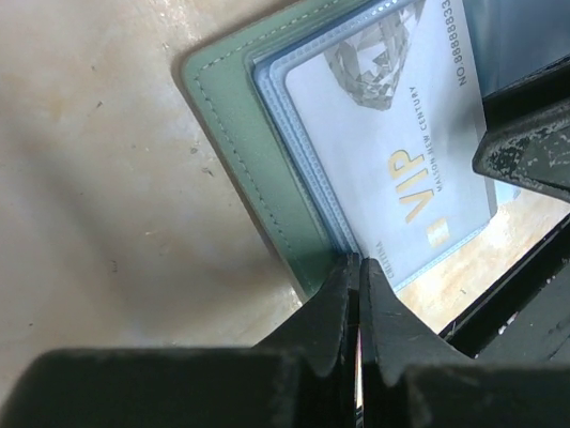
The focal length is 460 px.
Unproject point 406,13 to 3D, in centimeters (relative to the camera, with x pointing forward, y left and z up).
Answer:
(11.8, -3.2, 5.3)

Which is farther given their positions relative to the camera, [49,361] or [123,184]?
[123,184]

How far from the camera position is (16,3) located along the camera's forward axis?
0.090 meters

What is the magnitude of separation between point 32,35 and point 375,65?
7.6cm

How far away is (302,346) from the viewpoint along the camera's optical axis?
7.9 cm

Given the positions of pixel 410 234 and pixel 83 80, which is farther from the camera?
pixel 410 234

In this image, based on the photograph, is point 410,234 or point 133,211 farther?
point 410,234

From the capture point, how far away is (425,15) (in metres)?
0.120

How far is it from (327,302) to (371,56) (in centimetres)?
6.5

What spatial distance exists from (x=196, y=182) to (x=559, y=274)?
0.760ft

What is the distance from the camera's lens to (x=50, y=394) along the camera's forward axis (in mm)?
34

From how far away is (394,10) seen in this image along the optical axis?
118 mm

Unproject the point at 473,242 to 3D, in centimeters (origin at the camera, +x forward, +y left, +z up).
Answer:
(19.3, -8.2, -1.3)

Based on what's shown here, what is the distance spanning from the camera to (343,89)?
0.119 metres

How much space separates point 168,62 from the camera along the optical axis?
10.6 centimetres

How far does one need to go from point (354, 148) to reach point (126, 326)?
7.4 centimetres

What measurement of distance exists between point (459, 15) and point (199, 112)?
0.076m

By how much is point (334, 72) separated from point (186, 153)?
1.65 inches

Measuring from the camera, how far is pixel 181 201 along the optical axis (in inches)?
4.63

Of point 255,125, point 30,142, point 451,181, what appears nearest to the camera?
point 30,142

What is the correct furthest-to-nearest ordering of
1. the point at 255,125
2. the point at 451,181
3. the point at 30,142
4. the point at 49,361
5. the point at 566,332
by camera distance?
1. the point at 566,332
2. the point at 451,181
3. the point at 255,125
4. the point at 30,142
5. the point at 49,361

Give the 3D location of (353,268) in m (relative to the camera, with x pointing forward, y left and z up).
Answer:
(0.130, -0.020, -0.015)

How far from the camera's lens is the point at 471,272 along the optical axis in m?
0.199
